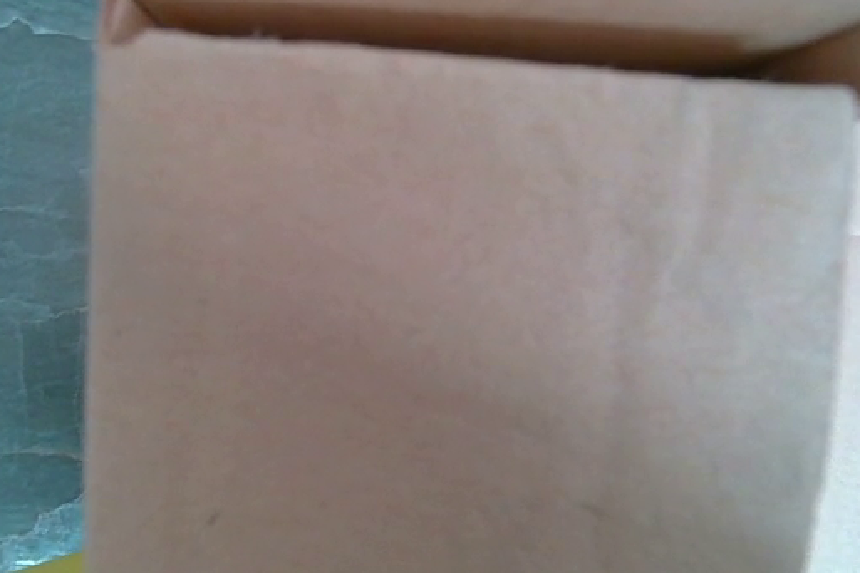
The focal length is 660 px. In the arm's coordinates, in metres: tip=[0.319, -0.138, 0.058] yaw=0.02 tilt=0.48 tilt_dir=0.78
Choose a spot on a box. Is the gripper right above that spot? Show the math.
Box: at (463, 366)
Going straight down, the gripper lands at: (298, 439)
Gap right in the picture ≈ -0.007 m (measured in the arm's xy plane; from this camera angle, the point appears right of the landing spot)
Gap up in the picture ≈ 0.035 m
Picture right, in the arm's axes = (cos(yaw), sin(yaw)) = (cos(0.02), sin(0.02)) = (1.000, 0.020)
Picture up, in the arm's axes = (-sin(yaw), cos(yaw)) = (-0.020, 1.000)
Move = gap right × picture right + gap up × picture up = -0.007 × (1.000, 0.020) + 0.035 × (-0.020, 1.000) = (-0.008, 0.035) m
New position = tip + move = (0.319, -0.138) + (-0.008, 0.035) = (0.311, -0.103) m
Distance to move = √((-0.008)² + 0.035²) = 0.036 m
Lined up (within 0.02 m)? 0.036 ≥ 0.02, so no
